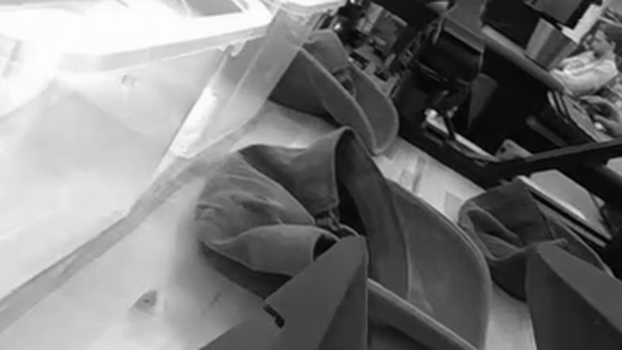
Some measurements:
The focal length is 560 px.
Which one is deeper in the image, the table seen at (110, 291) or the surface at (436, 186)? surface at (436, 186)
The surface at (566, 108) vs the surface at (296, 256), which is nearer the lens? surface at (296, 256)
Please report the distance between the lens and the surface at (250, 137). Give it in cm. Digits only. 51
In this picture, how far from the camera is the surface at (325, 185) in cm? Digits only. 41
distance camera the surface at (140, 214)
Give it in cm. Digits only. 36
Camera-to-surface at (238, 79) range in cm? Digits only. 40
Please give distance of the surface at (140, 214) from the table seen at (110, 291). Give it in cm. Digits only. 7
